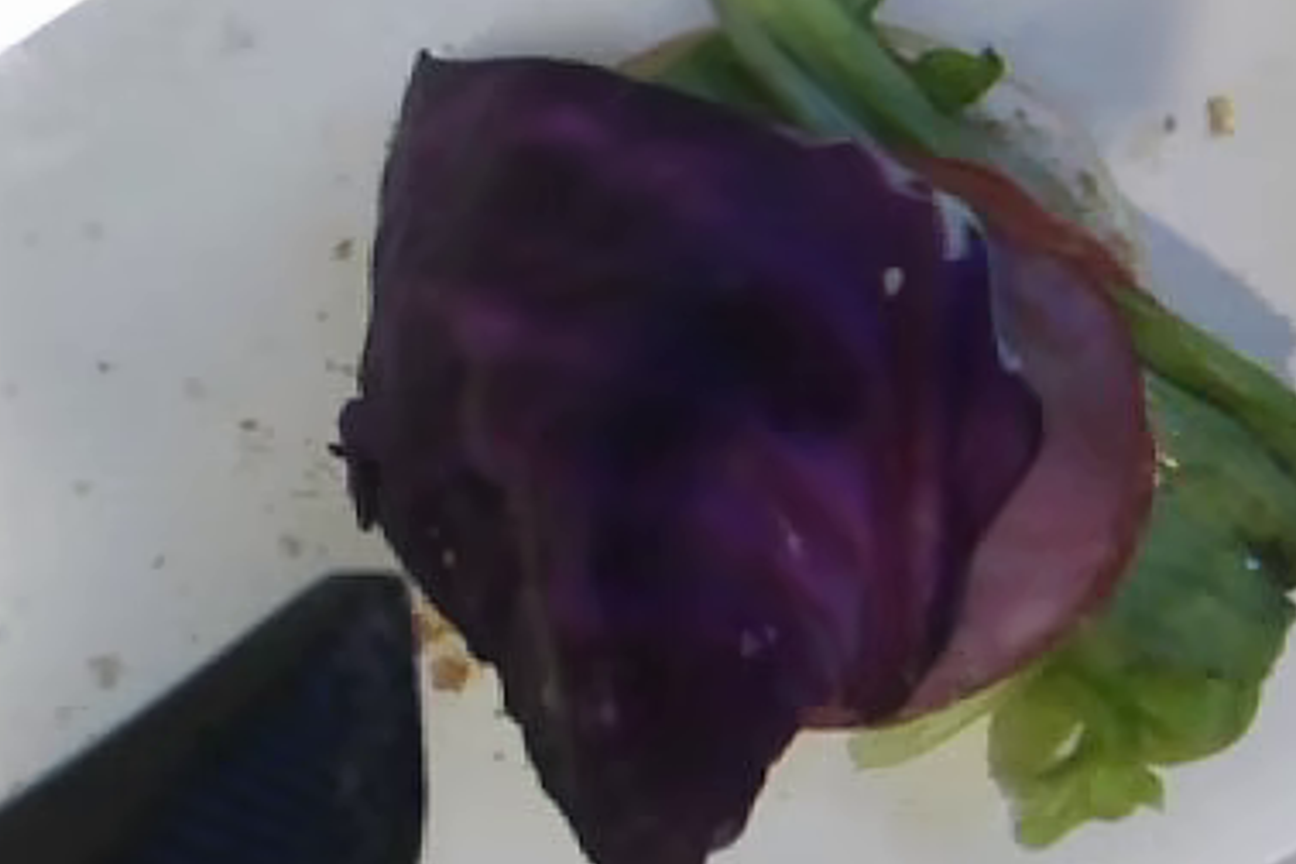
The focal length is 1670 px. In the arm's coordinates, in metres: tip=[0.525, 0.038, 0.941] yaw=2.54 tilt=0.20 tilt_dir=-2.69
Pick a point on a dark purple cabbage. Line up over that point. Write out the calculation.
Dark purple cabbage: pixel (670, 413)
Spot straight below the gripper: (837, 484)
Offset right in the image ≈ -0.016 m
Offset up in the image ≈ 0.008 m
Image right, in the arm's axes = (cos(yaw), sin(yaw)) = (cos(2.54), sin(2.54)) = (-0.824, 0.566)
Image up, in the arm's axes = (-sin(yaw), cos(yaw)) = (-0.566, -0.824)
Move = offset right × image right + offset up × image up = -0.016 × (-0.824, 0.566) + 0.008 × (-0.566, -0.824) = (0.009, -0.016) m
Target = tip + move = (0.525, 0.038) + (0.009, -0.016) = (0.534, 0.022) m
Length of the move = √(0.009² + (-0.016)²) = 0.018 m
Lined up before moving (within 0.02 m)? 0.018 < 0.02, so yes
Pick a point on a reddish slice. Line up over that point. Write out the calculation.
Reddish slice: pixel (1081, 468)
Spot straight below the gripper: (837, 484)
Offset right in the image ≈ 0.027 m
Offset up in the image ≈ 0.000 m
Image right, in the arm's axes = (cos(yaw), sin(yaw)) = (cos(2.54), sin(2.54)) = (-0.824, 0.566)
Image up, in the arm's axes = (-sin(yaw), cos(yaw)) = (-0.566, -0.824)
Move = offset right × image right + offset up × image up = 0.027 × (-0.824, 0.566) + 0.000 × (-0.566, -0.824) = (-0.022, 0.015) m
Target = tip + move = (0.525, 0.038) + (-0.022, 0.015) = (0.503, 0.053) m
Length of the move = √((-0.022)² + 0.015²) = 0.027 m
Lined up before moving (within 0.02 m)? 0.027 ≥ 0.02, so no
